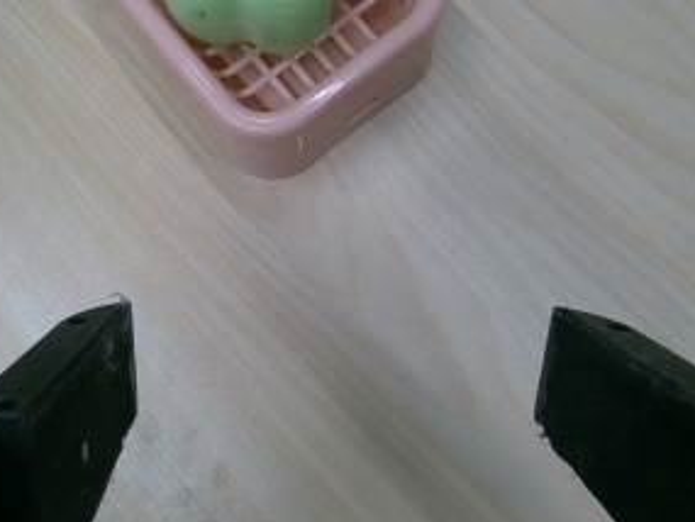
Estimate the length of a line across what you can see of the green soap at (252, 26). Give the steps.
True span: about 4.4 cm
Edges: (181, 26), (327, 26)
Span in pixels = 327 - 181 = 146 px
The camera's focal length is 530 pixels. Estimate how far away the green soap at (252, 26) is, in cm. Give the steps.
Distance = focal length * true span / span in pixels = 530 * 4.4 / 146 = 16.0 cm
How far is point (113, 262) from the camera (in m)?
0.19
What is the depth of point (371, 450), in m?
0.17
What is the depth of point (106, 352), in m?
0.09
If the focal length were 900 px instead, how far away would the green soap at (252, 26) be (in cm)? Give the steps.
Distance = focal length * true span / span in pixels = 900 * 4.4 / 146 = 27.1 cm
